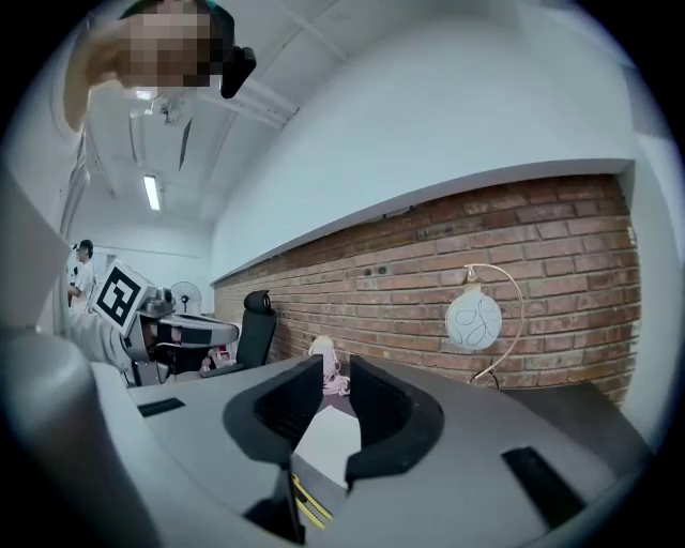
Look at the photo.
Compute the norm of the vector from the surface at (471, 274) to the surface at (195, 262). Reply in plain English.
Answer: Close to 447.9 centimeters.
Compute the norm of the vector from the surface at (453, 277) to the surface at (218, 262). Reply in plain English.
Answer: Close to 311.9 centimeters.
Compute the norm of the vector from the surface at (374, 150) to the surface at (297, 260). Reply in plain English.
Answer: Close to 78.9 centimeters.
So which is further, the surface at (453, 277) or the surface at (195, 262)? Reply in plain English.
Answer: Probably the surface at (195, 262).
